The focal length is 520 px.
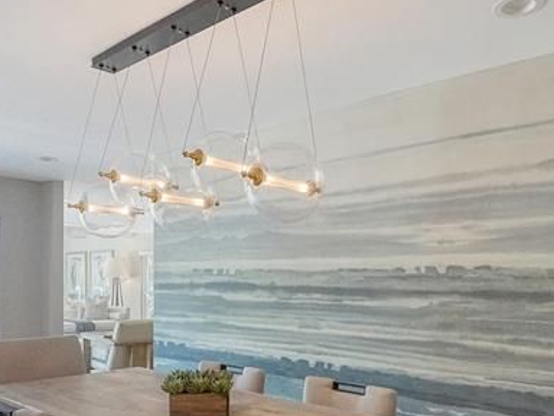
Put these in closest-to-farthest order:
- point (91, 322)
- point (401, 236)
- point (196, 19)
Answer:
point (196, 19) < point (401, 236) < point (91, 322)

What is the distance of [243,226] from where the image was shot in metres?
4.26

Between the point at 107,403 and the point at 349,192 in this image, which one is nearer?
the point at 107,403

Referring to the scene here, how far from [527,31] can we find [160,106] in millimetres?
2283

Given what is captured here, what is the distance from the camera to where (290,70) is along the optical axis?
311 centimetres

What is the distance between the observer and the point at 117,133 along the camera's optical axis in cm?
439

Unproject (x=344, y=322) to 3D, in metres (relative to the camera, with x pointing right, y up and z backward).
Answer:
(0.46, -0.80, -3.49)

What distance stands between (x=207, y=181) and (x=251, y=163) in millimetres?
1670

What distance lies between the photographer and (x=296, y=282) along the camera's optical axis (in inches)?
150

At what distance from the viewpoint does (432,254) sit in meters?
3.10

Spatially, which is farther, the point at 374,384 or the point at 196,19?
the point at 374,384

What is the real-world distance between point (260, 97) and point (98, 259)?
9822 mm

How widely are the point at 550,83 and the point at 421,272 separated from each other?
1204 mm

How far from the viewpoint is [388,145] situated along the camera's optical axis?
3411 mm

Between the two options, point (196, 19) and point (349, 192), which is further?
point (349, 192)

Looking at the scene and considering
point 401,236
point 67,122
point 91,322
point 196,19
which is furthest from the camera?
point 91,322

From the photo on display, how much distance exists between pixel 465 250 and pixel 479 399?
0.83 m

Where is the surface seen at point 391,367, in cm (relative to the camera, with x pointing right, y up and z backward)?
(73, -102, -319)

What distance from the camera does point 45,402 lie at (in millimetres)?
2446

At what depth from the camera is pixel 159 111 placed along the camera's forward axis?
3.83 metres

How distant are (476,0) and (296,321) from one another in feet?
7.69

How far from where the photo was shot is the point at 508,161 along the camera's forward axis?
286cm

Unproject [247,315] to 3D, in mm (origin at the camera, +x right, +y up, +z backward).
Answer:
(-234, -884, -4121)
